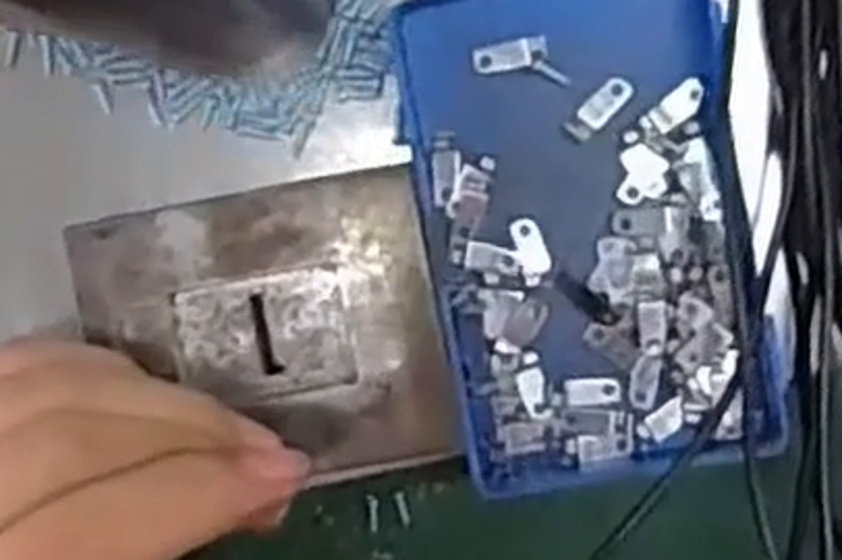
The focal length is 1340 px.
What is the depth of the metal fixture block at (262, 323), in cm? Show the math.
Opposite edges: (82, 334), (427, 265)
True span ~ 8.0 cm
Span in the image = sqrt((427 - 82)**2 + (334 - 265)**2) = 352 px
Depth = focal length * true span / span in the image = 1340 * 8.0 / 352 = 30.5 cm
